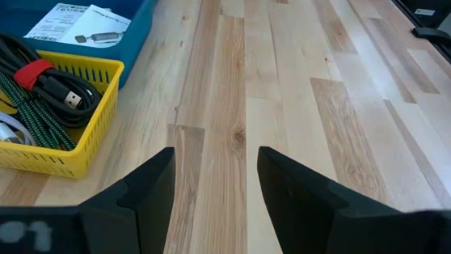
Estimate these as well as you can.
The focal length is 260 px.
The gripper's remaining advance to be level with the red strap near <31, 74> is 4.9 in.
